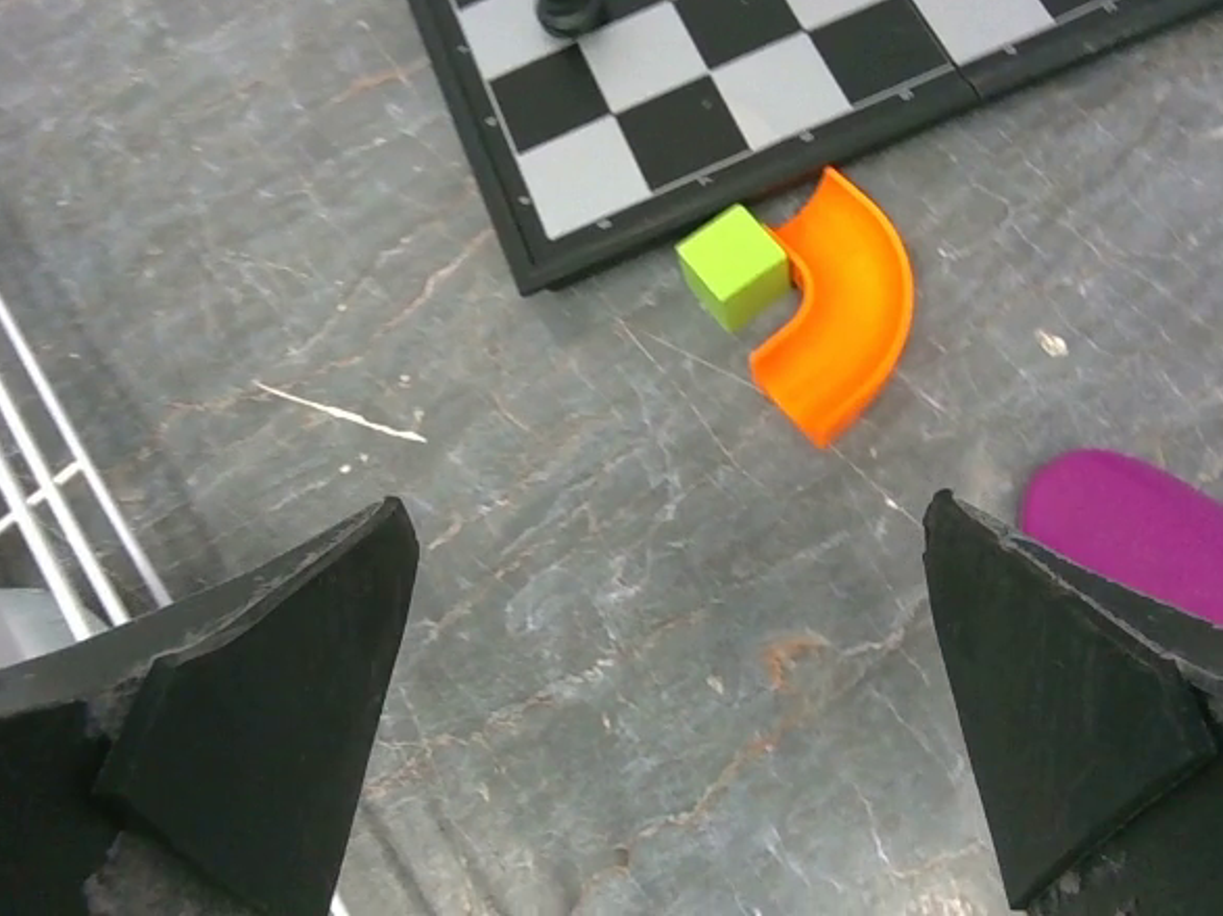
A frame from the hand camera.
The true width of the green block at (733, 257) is 3.0 cm.
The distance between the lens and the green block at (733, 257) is 27.3 cm.
